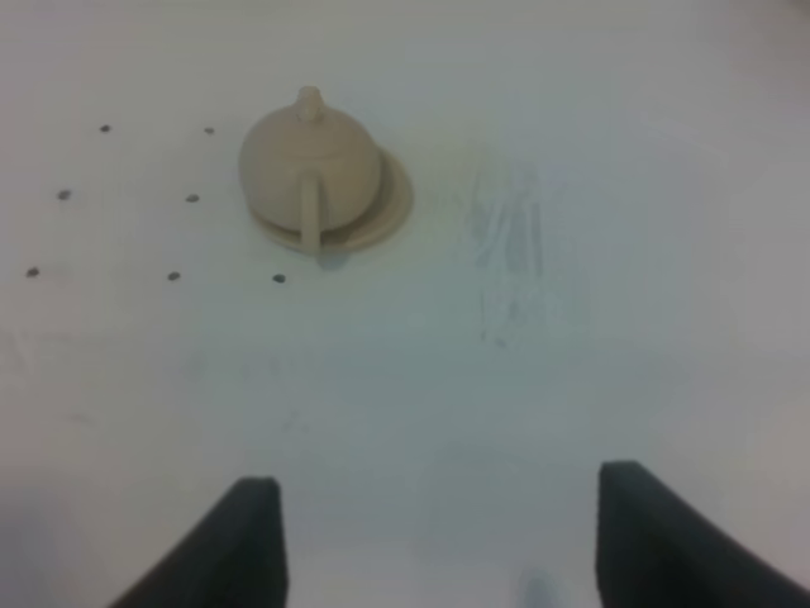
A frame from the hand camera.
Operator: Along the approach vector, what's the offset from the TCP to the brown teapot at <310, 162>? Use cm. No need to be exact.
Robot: 35 cm or so.
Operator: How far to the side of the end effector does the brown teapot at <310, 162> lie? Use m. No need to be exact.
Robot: It's 0.06 m left.
